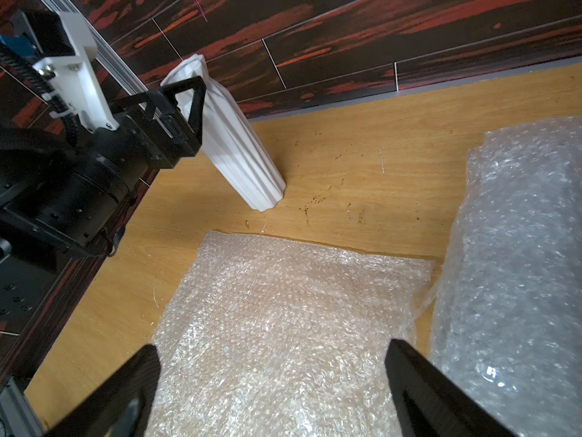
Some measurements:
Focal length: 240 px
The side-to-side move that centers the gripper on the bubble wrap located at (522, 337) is 164 millimetres right.
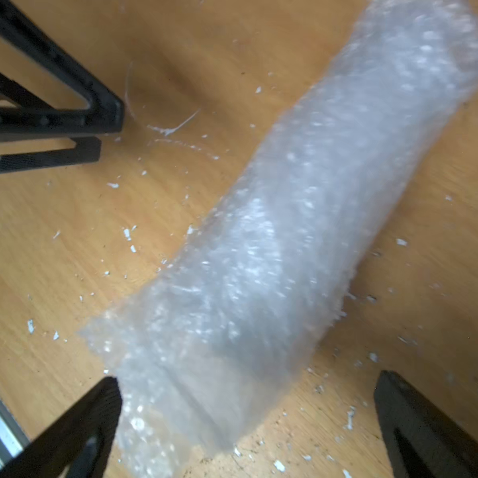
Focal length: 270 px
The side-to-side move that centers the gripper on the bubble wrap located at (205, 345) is 18 millimetres left.
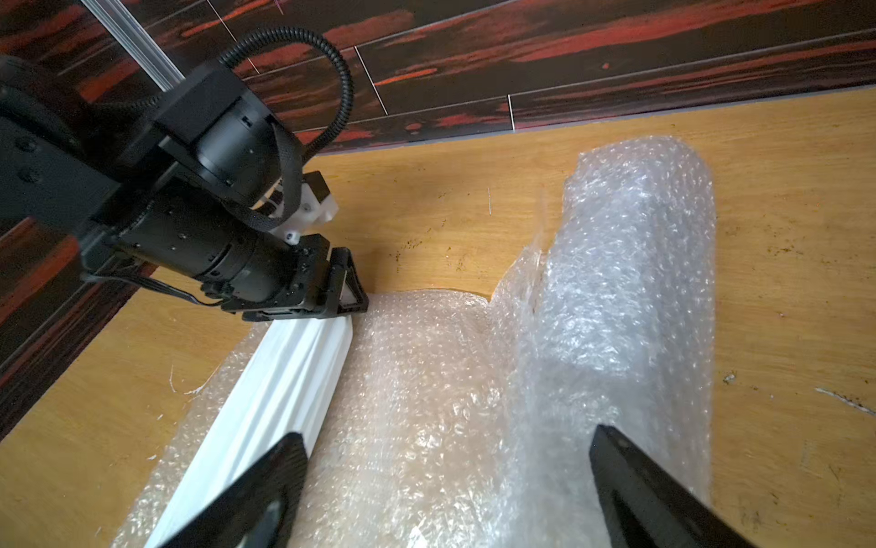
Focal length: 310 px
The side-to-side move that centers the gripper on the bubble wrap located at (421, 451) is 19 millimetres left.
